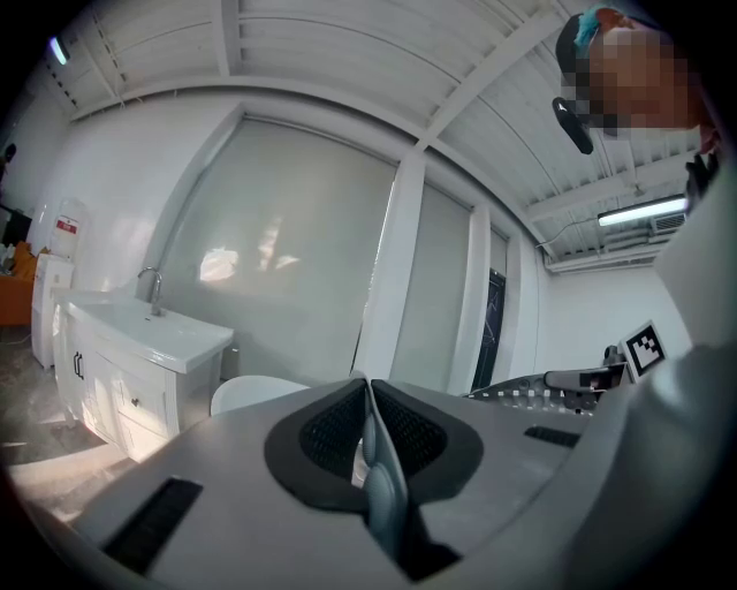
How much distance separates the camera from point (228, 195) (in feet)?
3.096

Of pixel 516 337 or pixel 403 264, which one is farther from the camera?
pixel 516 337

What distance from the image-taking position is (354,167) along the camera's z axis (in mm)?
1319

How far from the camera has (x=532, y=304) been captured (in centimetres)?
204.3

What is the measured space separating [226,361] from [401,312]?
1.249m

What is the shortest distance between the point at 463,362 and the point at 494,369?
3.002ft

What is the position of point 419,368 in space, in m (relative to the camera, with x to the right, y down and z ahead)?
(0.436, 0.637, 1.445)

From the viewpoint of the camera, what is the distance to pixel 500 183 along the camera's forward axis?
5.338 ft

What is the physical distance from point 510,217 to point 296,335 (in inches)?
112.87

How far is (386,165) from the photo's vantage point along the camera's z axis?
56.94 inches

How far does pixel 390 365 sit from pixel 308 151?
1832mm

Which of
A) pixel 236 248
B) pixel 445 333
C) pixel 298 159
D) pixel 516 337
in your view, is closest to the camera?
pixel 236 248

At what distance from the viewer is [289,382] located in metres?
0.915

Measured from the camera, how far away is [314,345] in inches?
45.33

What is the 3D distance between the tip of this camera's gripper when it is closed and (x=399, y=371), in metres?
1.398

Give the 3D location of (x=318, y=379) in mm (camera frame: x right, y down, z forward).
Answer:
(-366, 595, 1144)

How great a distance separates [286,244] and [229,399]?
958mm

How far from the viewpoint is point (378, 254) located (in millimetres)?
1366

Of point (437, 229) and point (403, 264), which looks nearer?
point (403, 264)

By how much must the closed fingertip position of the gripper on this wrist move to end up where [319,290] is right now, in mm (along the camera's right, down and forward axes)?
(-357, -87, 1071)

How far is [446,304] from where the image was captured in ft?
5.242

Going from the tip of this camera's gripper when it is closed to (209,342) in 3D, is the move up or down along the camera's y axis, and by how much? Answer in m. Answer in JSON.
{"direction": "down", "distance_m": 0.166}

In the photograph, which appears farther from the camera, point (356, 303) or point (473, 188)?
point (473, 188)

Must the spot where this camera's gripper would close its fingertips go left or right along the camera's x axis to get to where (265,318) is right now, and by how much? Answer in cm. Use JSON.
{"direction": "left", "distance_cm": 68.7}

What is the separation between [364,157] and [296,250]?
42.89 inches

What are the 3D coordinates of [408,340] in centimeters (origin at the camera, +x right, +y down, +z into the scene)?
(31.6, 37.2, 141.2)

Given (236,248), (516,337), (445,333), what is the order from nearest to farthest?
1. (236,248)
2. (445,333)
3. (516,337)
